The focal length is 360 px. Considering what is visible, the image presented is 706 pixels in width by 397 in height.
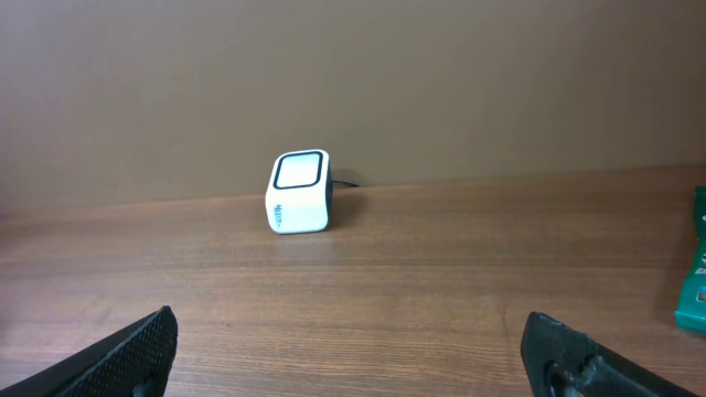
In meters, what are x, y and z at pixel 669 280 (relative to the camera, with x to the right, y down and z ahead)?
(0.306, 0.080, 0.339)

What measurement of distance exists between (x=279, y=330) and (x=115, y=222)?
49.2cm

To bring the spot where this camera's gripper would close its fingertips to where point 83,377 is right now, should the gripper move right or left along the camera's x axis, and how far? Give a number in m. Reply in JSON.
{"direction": "left", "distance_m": 0.047}

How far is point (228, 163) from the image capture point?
0.67 metres

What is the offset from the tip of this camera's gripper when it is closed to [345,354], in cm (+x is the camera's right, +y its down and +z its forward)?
(-0.3, 10.5, 22.3)

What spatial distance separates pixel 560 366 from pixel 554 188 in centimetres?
52.8

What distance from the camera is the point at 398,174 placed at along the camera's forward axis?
2.044 ft

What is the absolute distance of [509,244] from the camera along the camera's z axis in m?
0.43

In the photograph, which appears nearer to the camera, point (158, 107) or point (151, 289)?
point (151, 289)

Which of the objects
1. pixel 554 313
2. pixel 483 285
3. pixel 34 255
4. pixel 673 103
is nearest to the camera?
pixel 554 313

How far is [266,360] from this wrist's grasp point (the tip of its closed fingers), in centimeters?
26.9

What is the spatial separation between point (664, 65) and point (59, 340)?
32.73 inches

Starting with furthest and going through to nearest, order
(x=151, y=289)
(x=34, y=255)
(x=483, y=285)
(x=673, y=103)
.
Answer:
1. (x=34, y=255)
2. (x=673, y=103)
3. (x=151, y=289)
4. (x=483, y=285)

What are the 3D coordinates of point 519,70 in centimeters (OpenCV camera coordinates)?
(24.6, -18.5, 51.7)

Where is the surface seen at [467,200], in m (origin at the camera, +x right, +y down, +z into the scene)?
(0.177, 0.004, 0.540)

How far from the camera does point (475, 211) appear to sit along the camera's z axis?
509mm

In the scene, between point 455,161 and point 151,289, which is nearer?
point 151,289

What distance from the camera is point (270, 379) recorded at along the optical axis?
30.5cm

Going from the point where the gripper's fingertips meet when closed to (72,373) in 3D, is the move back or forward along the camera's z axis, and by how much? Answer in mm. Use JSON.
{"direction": "back", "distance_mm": 33}

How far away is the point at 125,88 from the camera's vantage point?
628 millimetres

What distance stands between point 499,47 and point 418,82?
0.12 meters

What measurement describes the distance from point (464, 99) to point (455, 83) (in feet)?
0.10

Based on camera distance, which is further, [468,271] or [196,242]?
[196,242]

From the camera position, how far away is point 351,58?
547 mm

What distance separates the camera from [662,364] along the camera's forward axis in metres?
0.27

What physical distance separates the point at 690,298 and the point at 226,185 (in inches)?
26.04

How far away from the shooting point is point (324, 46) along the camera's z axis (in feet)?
1.79
